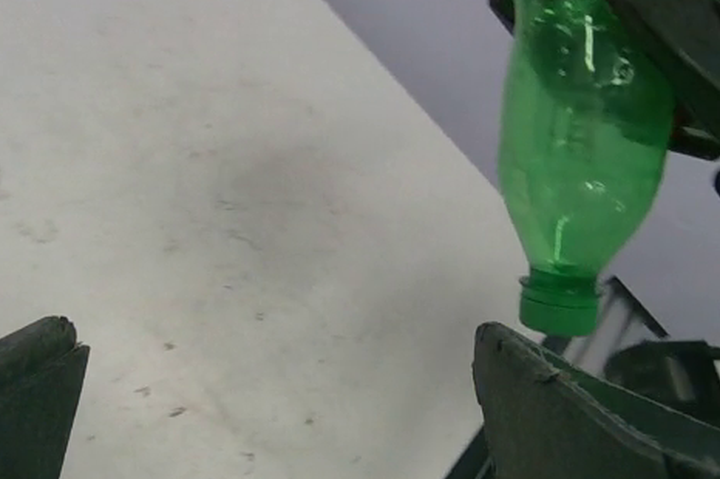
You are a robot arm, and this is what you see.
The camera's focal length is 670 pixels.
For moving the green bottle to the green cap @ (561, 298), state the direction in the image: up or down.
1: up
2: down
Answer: 2: down
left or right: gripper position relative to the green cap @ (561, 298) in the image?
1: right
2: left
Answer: 2: left
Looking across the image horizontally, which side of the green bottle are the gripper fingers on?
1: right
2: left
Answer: 2: left
